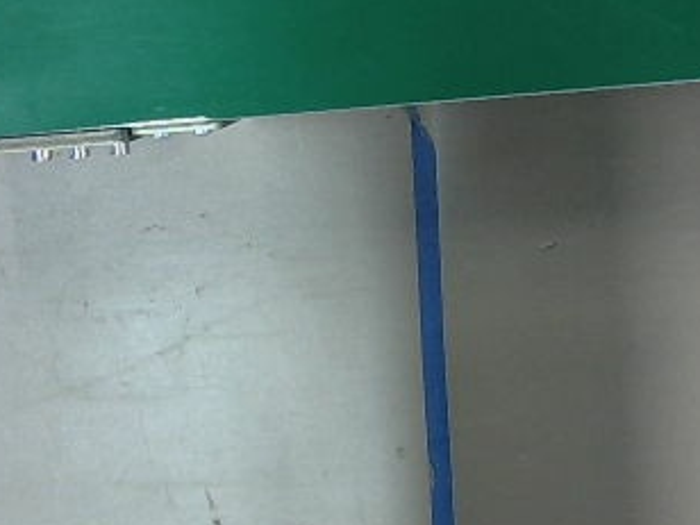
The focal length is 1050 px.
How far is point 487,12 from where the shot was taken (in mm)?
363

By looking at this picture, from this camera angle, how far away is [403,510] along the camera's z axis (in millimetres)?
476

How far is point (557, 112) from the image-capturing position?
0.439m

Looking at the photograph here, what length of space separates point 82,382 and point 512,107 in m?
0.221

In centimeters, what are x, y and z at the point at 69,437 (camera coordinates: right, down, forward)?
(-12.4, 7.8, 47.1)

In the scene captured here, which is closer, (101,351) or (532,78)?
(532,78)

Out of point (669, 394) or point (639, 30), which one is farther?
point (669, 394)

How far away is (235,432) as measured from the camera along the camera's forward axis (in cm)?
47.0

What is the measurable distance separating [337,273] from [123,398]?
0.361ft

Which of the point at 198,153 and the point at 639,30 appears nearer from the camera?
the point at 639,30

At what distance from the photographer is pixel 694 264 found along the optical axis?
451 mm

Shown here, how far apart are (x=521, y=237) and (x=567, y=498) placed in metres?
0.122

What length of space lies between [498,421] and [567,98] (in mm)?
145

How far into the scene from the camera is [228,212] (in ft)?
1.477

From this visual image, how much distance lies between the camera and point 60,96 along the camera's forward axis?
1.217ft

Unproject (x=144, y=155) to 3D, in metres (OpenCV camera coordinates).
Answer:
(-0.087, -0.045, 0.446)

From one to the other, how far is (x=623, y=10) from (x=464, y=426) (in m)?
0.197

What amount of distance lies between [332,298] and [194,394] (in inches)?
2.96

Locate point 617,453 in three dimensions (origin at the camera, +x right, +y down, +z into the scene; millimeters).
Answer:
(119, 85, 469)

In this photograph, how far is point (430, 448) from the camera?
47.0cm

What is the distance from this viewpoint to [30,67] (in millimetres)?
369
